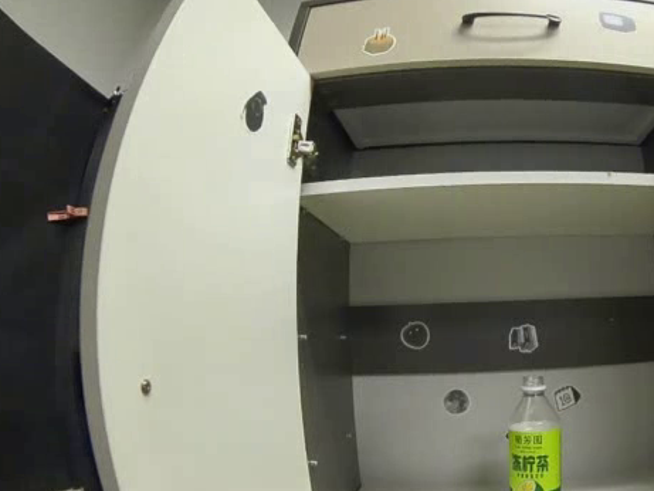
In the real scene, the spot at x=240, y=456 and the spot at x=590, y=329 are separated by 0.560 meters, point to point.
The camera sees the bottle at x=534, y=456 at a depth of 0.411 meters.
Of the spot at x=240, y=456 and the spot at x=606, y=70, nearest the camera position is the spot at x=240, y=456.
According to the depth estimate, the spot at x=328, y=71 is 0.535 meters from the camera.
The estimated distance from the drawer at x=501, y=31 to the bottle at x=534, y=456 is 0.586 meters.
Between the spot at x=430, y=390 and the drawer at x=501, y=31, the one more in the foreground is the drawer at x=501, y=31.
